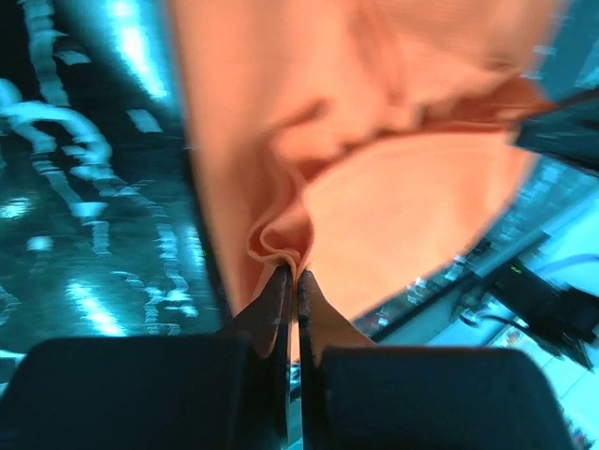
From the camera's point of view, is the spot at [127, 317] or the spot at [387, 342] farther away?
the spot at [387, 342]

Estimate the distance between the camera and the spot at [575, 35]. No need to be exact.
10 in

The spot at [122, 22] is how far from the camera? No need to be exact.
4 in

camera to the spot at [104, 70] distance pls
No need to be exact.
4 in

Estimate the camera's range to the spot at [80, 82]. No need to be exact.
4 in

